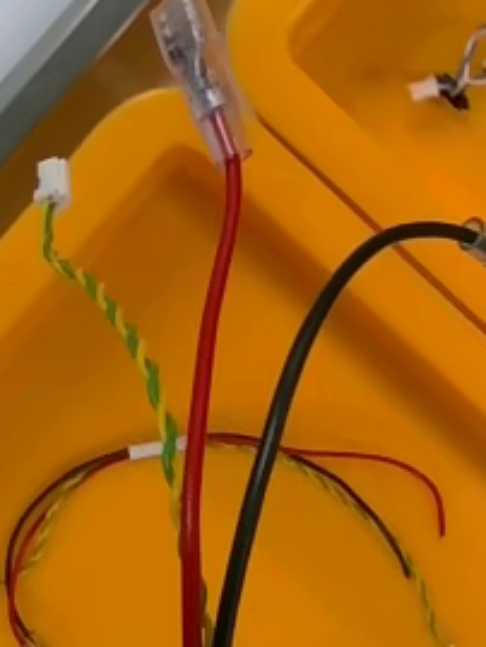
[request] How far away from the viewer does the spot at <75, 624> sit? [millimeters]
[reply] Approximately 325 mm.
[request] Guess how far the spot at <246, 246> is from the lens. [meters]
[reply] Approximately 0.308 m.
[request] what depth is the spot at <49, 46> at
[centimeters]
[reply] Approximately 28.8 cm.
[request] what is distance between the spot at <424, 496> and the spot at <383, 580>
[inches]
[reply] Approximately 1.3 in.
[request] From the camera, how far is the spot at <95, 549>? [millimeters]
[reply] Approximately 321 mm.
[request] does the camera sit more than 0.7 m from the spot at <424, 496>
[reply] Nope.
